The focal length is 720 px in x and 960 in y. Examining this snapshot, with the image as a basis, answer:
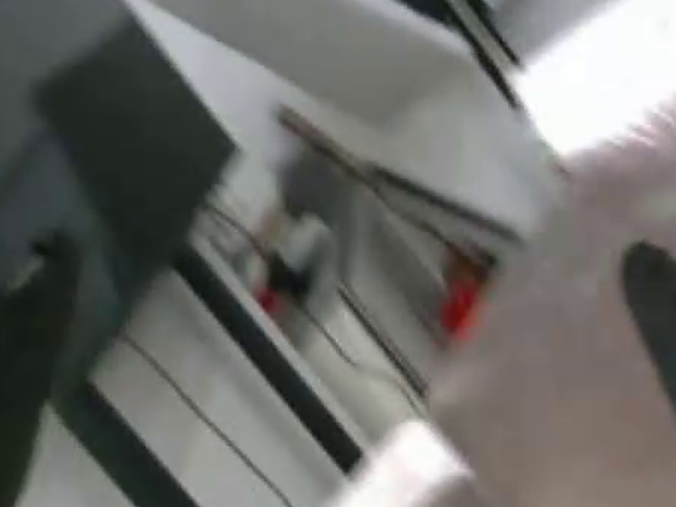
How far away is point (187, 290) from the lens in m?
1.493

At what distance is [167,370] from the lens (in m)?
1.314

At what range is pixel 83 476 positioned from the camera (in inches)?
41.45

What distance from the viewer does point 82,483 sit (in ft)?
3.423

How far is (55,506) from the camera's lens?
98.5 cm
